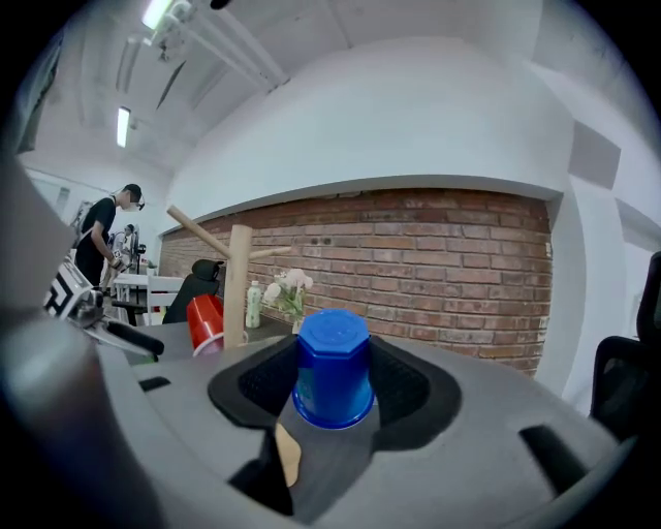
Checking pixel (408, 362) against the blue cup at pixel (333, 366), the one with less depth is pixel (408, 362).
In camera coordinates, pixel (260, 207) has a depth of 0.999 metres.
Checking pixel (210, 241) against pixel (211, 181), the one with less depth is pixel (210, 241).
